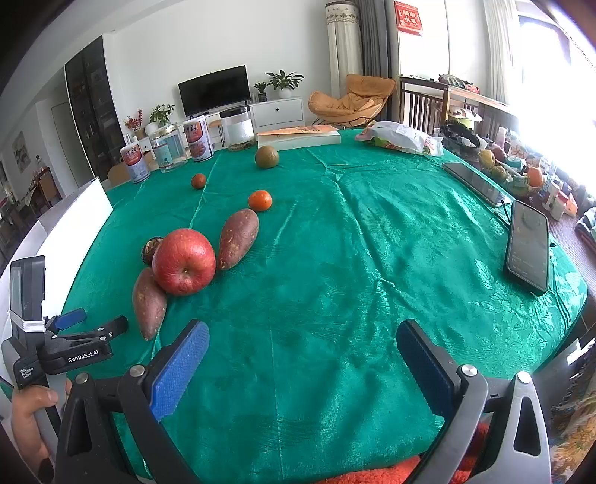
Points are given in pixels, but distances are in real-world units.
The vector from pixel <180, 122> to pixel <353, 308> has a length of 128.0 inches.
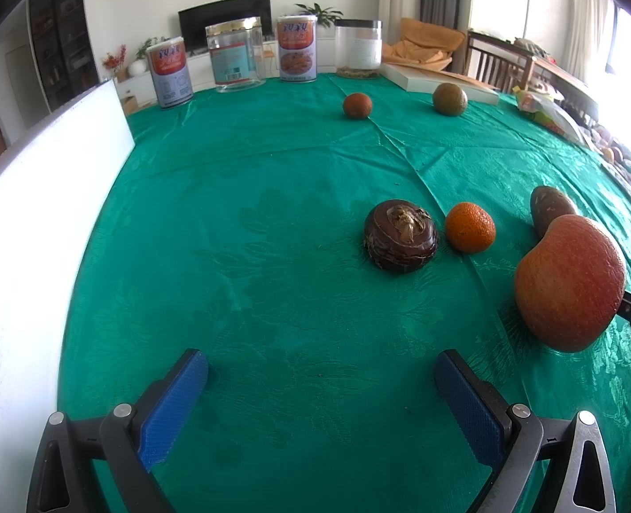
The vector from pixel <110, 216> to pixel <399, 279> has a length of 9.1 inches.
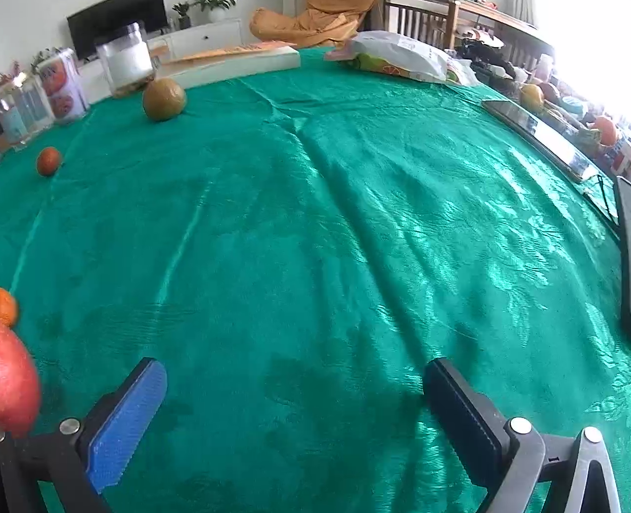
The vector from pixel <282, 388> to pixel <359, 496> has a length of 2.1 inches.
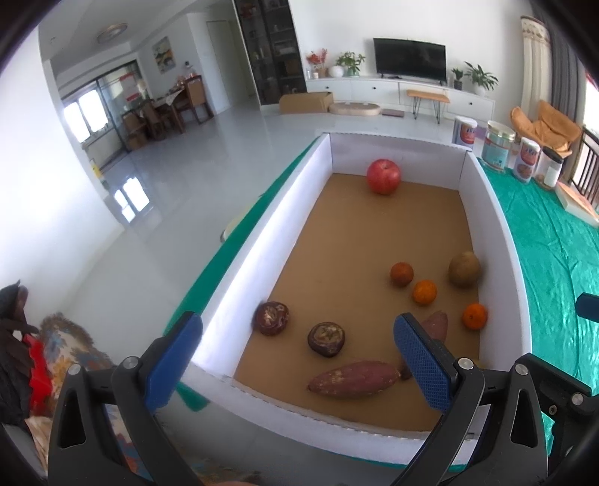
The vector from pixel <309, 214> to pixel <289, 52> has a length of 122.5 inches.
